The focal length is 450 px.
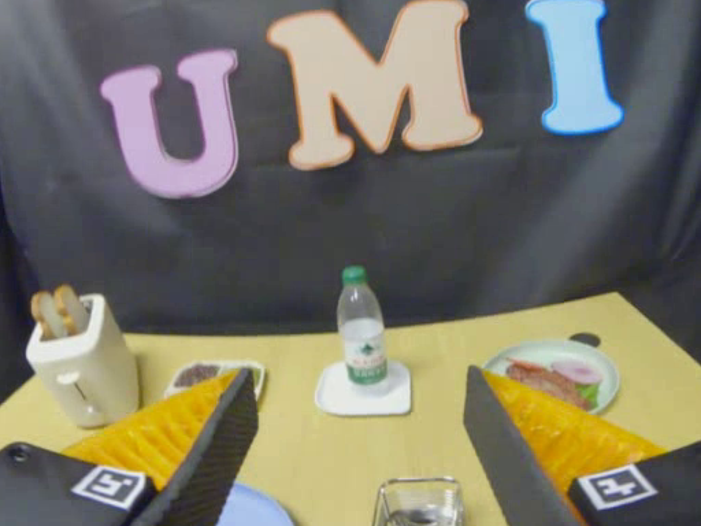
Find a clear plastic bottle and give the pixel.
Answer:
(362,326)

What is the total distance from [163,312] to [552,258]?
0.85 m

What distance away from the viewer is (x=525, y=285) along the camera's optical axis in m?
0.85

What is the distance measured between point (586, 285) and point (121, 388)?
0.88m

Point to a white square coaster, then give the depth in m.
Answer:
(353, 402), 0.647 m

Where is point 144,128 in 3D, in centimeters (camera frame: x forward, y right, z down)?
(81.7, -43.1, -30.2)

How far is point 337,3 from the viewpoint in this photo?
0.69 metres

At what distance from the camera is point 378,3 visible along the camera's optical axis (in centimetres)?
68.8

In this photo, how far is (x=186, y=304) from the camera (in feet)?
3.13

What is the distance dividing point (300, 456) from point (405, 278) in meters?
0.46

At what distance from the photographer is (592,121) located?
0.72 metres

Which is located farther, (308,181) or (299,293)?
(299,293)

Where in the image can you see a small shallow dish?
(214, 371)

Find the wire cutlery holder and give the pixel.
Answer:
[418, 521]

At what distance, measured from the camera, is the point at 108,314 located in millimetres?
696

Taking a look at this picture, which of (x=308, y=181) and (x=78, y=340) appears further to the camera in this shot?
(x=308, y=181)

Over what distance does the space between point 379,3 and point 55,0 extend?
2.611 feet

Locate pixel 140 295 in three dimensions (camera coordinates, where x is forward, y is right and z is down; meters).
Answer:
(0.961, -0.485, 0.099)

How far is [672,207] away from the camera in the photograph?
2.459ft

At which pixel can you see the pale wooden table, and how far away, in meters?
(326, 491), 0.483 meters

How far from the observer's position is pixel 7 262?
93.9 centimetres
